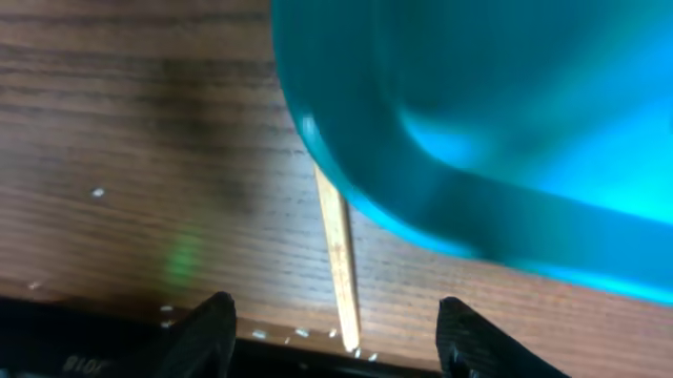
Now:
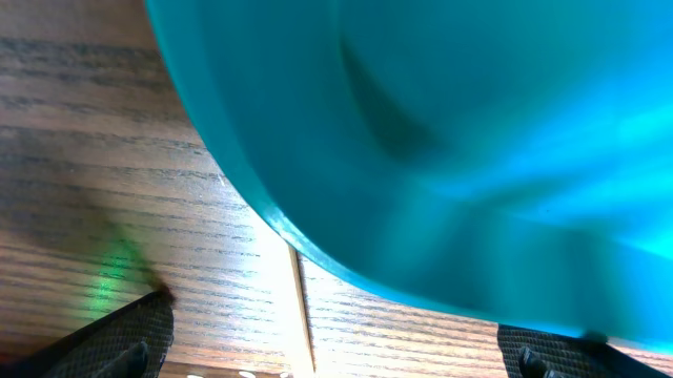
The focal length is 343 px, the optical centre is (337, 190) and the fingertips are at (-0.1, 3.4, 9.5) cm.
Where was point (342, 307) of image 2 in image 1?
[383, 267]
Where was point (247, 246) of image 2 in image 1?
[309, 210]
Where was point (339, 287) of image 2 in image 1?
[380, 246]
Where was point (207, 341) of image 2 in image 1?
[271, 299]
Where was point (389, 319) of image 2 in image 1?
[423, 278]
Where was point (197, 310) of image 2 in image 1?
[264, 268]
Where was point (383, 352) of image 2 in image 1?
[417, 311]
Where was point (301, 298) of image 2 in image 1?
[350, 257]
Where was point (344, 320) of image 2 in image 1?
[384, 279]
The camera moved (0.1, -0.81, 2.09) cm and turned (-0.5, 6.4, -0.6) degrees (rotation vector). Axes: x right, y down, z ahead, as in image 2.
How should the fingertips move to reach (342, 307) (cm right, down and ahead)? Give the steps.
Same point in image 1: (383, 267)
Lens distortion: small
Corrected for the turn = (383, 267) rotated by (0.5, -6.4, 0.6) degrees = (344, 263)
Parallax in y = 263 - 307 = -44 px
Pixels from centre = 263 - 190 = 73 px
Depth = (focal length · move down - pixels from centre · move ahead) / parallax = (343 · (-0.81) - 73 · 2.09) / (-44) = (-277.83 - 152.57) / (-44) = -430.4 / (-44) = 9.8 cm
Right of the camera = (x - centre x) · depth / focal length = (342 - 337) · 9.8 / 343 = 0.1 cm
Down from the camera = (y - centre y) · depth / focal length = (307 - 190) · 9.8 / 343 = 3.3 cm
From the fingertips = (right, down, depth) - fingertips = (0.1, 3.3, 9.8) - (-0.1, 3.4, 9.5) = (0.2, -0.1, 0.3) cm
Between the fingers? yes
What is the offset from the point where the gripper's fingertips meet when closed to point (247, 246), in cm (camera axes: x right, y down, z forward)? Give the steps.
Same point in image 1: (309, 210)
Lens distortion: small
Corrected for the turn = (309, 210) rotated by (0.5, -6.4, 0.6) degrees = (270, 207)
Parallax in y = 207 - 246 = -39 px
Pixels from centre = 207 - 190 = 17 px
Depth = (focal length · move down - pixels from centre · move ahead) / parallax = (343 · (-0.81) - 17 · 2.09) / (-39) = (-277.83 - 35.53) / (-39) = -313.36 / (-39) = 8.0 cm
Right of the camera = (x - centre x) · depth / focal length = (247 - 337) · 8.0 / 343 = -2.1 cm
Down from the camera = (y - centre y) · depth / focal length = (246 - 190) · 8.0 / 343 = 1.3 cm
From the fingertips = (right, down, depth) - fingertips = (-2.1, 1.3, 8.0) - (-0.1, 3.4, 9.5) = (-2.0, -2.1, -1.5) cm
Between the fingers? no
